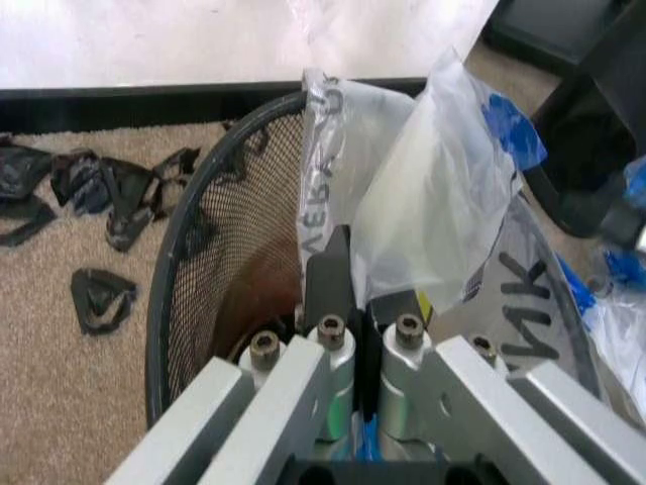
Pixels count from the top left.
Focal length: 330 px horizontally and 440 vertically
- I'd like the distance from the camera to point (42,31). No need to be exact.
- around 13in
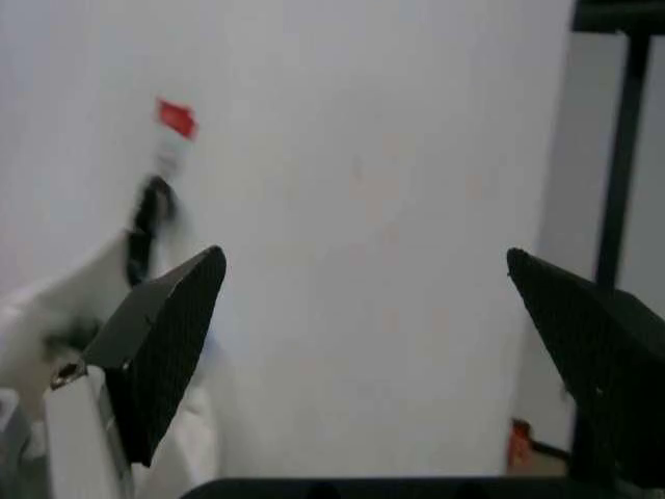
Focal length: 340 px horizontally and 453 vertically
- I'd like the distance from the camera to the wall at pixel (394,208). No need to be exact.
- around 17in
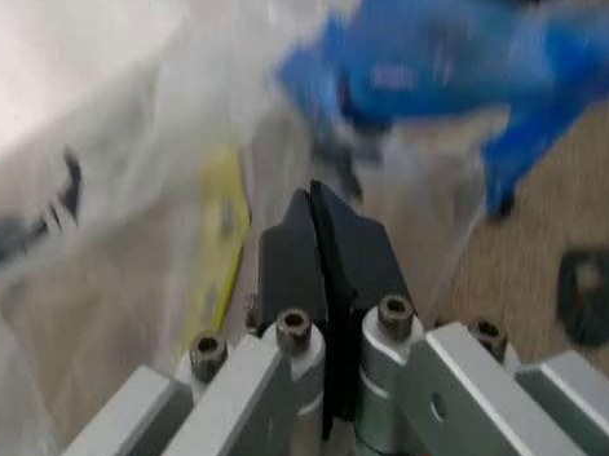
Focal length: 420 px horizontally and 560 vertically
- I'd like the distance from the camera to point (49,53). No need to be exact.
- around 23in
